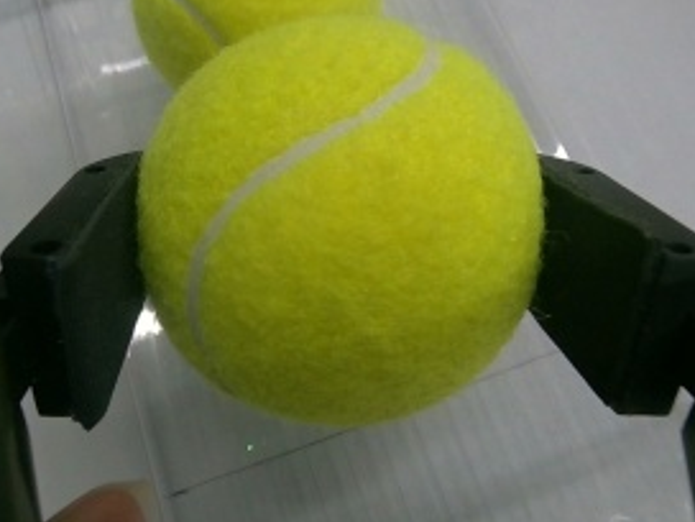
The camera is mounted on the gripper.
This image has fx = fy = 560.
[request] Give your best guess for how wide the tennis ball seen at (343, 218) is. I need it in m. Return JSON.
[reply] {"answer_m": 0.066}
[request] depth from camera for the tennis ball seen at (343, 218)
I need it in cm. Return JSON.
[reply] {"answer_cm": 7.7}
